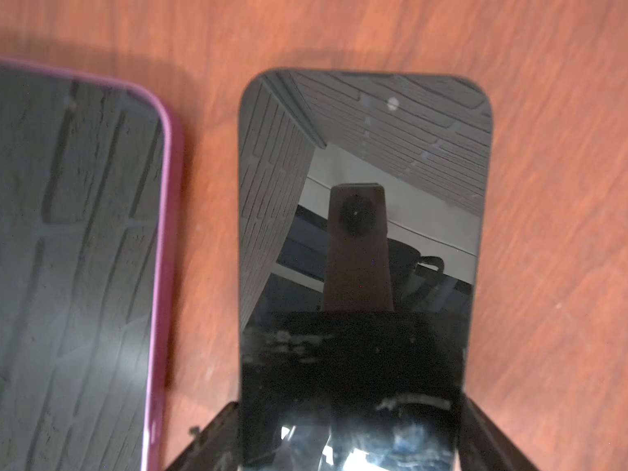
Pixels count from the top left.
What's the distance between the gripper's fingertips and the purple-cased phone at (62,254)? Reply in plain English.
Answer: Straight-line range from the fingertips to the purple-cased phone at (62,254): 10.9 centimetres.
